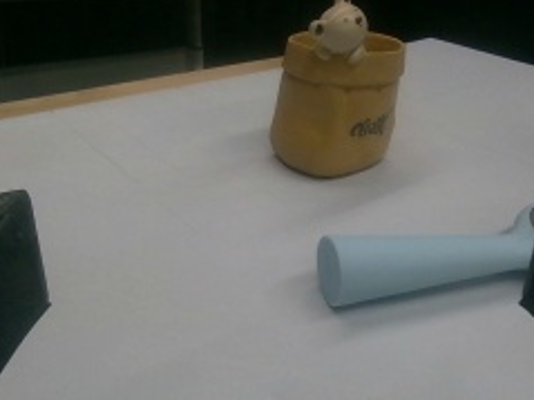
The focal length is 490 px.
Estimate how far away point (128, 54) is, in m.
1.730
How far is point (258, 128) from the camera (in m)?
0.384
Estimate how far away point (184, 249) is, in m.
0.245
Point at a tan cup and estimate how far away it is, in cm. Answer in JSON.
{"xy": [336, 110], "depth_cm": 28.9}
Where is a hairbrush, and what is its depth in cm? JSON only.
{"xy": [372, 267], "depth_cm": 20.0}
